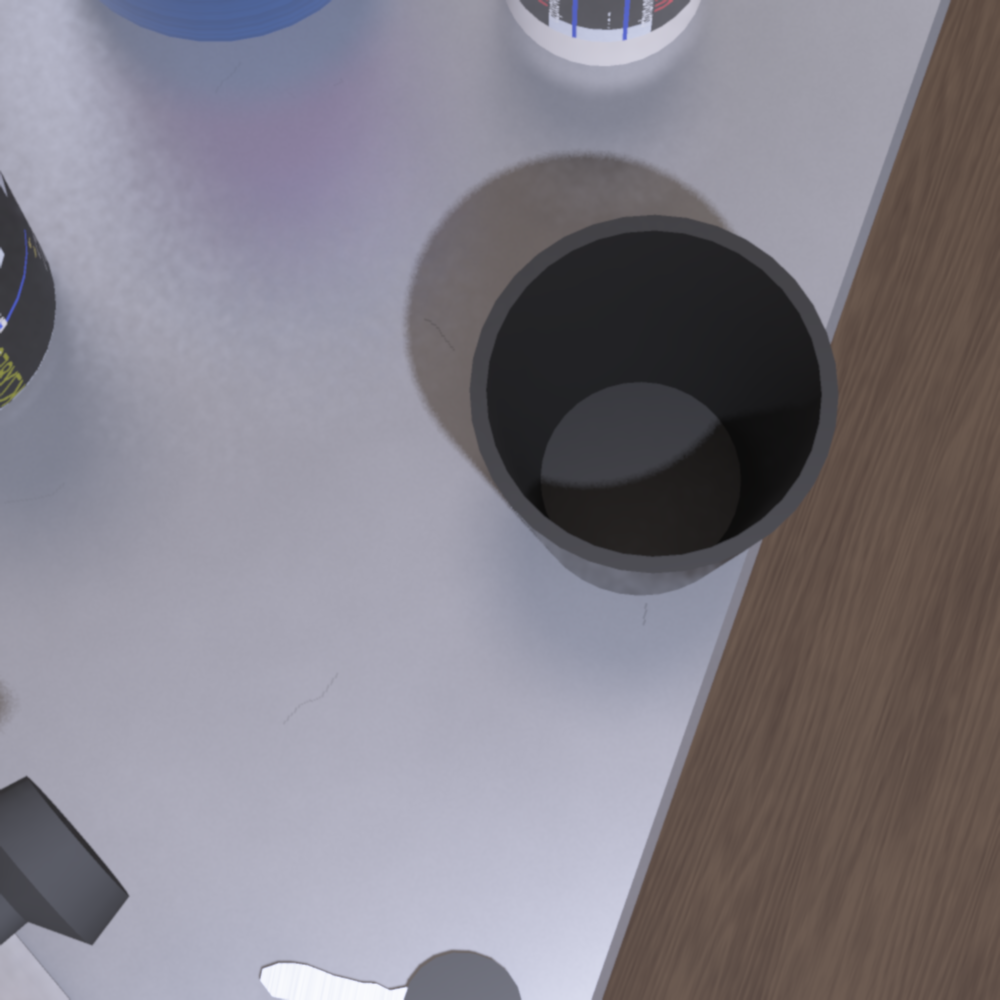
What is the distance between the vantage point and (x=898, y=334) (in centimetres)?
138.8

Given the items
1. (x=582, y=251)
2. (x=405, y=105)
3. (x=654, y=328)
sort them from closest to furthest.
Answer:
1. (x=582, y=251)
2. (x=654, y=328)
3. (x=405, y=105)

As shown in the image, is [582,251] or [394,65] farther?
[394,65]

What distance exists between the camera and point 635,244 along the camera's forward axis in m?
0.595

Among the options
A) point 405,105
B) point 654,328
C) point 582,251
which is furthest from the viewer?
point 405,105

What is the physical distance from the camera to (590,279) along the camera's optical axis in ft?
1.986

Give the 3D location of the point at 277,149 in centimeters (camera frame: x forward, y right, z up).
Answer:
(67.7, -4.7, 7.3)

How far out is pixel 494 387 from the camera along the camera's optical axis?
1.946ft

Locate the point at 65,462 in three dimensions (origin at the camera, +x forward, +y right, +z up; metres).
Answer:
(0.663, -0.089, 0.008)

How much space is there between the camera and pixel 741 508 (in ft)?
2.127

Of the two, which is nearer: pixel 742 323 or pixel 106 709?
pixel 742 323

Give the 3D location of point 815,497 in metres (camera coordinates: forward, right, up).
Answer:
(1.374, 0.134, 0.001)

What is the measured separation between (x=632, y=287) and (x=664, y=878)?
2.475ft

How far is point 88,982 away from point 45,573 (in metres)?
0.083

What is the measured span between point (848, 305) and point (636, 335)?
0.765 meters

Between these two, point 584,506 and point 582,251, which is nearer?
point 582,251

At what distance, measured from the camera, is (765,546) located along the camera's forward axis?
4.493 ft

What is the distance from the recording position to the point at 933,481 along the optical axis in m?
1.374

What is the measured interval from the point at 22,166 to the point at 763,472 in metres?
0.170

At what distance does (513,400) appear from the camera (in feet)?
2.018

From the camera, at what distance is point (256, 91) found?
2.229ft

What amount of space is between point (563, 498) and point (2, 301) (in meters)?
0.121

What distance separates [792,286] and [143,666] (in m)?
0.160
